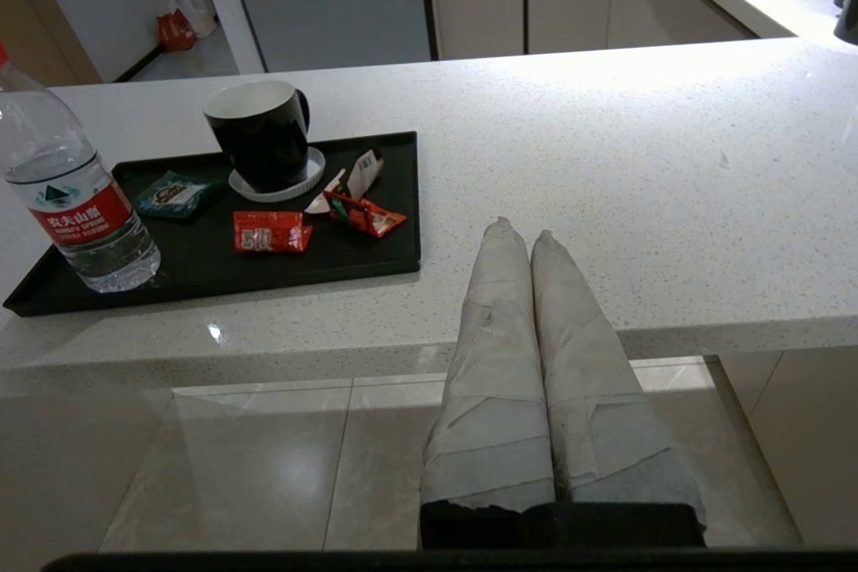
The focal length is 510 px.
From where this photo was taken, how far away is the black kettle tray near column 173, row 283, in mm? Approx. 443 millimetres
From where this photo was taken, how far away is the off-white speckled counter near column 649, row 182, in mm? Approx. 522 millimetres
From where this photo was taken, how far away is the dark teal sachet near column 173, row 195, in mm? Approx. 522 millimetres
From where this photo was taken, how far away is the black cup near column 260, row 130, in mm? Approx. 489 millimetres
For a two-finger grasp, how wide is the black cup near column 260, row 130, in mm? Approx. 86 millimetres
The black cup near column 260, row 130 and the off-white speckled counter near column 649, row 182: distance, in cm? Approx. 38.6 centimetres
